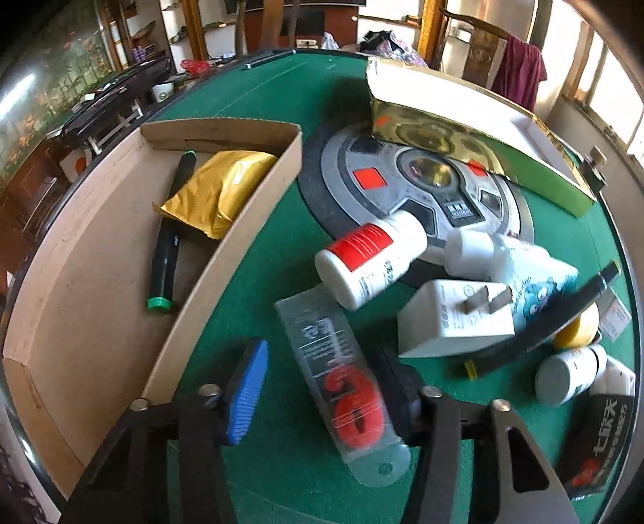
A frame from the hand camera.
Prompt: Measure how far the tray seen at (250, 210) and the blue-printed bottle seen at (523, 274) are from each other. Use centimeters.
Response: 16.0 cm

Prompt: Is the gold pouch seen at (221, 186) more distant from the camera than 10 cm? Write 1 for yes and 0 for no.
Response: 1

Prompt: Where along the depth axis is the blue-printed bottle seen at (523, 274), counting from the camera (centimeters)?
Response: 10.1 cm

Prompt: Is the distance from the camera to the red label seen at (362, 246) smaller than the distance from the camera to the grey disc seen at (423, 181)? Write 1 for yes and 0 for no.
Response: 1

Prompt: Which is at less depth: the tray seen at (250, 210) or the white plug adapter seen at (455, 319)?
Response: the white plug adapter

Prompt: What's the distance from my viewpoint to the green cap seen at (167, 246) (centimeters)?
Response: 14.0 cm

